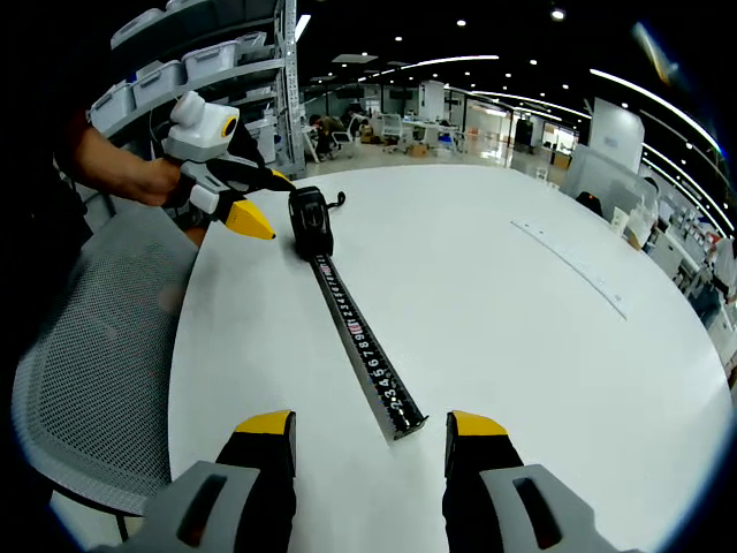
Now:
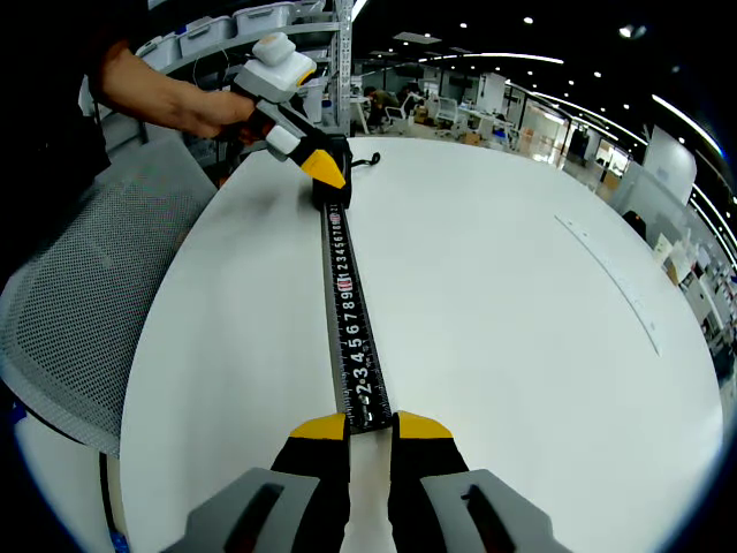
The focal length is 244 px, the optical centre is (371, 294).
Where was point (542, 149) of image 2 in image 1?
[489, 145]
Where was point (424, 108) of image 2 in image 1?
[369, 127]
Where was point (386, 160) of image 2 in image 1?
[351, 198]
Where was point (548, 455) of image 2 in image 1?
[545, 421]
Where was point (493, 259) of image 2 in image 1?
[464, 276]
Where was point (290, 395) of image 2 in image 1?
[333, 424]
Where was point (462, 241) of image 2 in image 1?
[435, 266]
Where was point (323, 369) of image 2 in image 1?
[352, 397]
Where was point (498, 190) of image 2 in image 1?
[456, 208]
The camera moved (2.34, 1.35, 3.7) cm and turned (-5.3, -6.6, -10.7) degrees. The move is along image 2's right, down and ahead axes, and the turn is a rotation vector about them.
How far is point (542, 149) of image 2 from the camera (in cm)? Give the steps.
Same point in image 1: (489, 145)
Lens distortion: too large to triangulate
Depth by eye ≈ 338.9 cm
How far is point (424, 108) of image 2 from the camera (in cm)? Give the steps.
Same point in image 1: (369, 127)
Lens distortion: too large to triangulate
Depth by eye ≈ 356.4 cm
